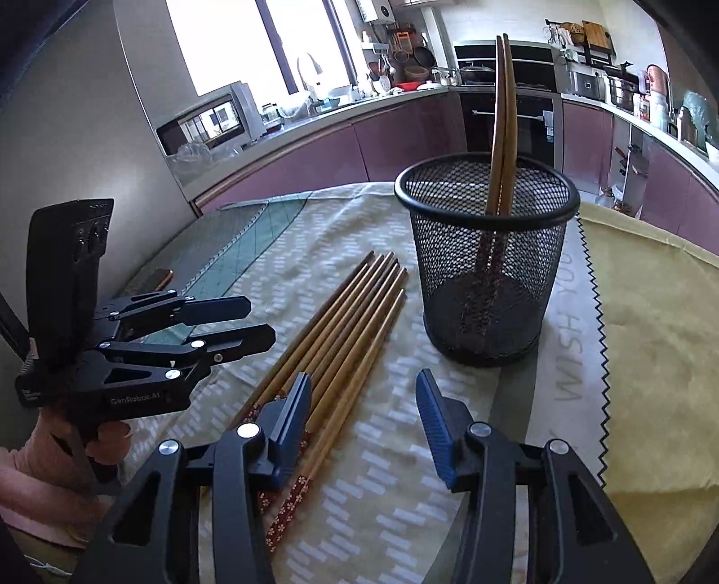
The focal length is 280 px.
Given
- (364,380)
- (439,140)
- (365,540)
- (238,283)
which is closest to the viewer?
(365,540)

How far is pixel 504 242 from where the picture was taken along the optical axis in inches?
3.55

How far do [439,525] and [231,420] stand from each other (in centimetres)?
14.8

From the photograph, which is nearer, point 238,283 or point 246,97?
point 238,283

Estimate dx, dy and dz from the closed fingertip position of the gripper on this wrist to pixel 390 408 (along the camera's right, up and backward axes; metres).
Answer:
(0.015, -0.018, -0.020)

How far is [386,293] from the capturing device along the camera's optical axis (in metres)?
0.208

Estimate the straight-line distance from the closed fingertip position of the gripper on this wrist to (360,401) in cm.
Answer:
3.2

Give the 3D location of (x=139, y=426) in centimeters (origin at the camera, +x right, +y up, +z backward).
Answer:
(-20.5, -10.7, -17.6)

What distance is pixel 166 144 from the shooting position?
57.3 centimetres

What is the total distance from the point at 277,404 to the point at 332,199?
0.310 metres

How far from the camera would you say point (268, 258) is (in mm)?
304

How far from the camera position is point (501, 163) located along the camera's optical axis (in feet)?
0.391

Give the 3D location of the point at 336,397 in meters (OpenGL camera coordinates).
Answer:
(-0.015, -0.052, -0.162)

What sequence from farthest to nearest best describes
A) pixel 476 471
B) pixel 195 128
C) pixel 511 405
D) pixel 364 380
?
1. pixel 195 128
2. pixel 364 380
3. pixel 511 405
4. pixel 476 471

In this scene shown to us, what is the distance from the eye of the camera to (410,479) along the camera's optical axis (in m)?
0.118

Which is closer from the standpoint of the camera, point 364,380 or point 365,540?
point 365,540

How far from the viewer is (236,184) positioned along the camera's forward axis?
65.2cm

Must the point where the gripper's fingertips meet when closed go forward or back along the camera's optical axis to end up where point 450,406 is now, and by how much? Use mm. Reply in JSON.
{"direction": "back", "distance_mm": 35}

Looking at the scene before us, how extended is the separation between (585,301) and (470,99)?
2289 millimetres

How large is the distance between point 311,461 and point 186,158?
28.52 inches

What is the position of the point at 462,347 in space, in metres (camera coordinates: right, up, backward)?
(0.057, -0.020, -0.149)

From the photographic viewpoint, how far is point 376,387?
0.161 m

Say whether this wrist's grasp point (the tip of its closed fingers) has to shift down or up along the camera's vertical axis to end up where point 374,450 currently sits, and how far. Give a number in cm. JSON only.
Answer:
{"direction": "down", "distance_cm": 3.8}

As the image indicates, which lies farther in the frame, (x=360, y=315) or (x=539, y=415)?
(x=360, y=315)

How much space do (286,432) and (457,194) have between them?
0.490 ft

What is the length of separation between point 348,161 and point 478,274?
1.076 metres

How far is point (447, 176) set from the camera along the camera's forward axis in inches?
5.60
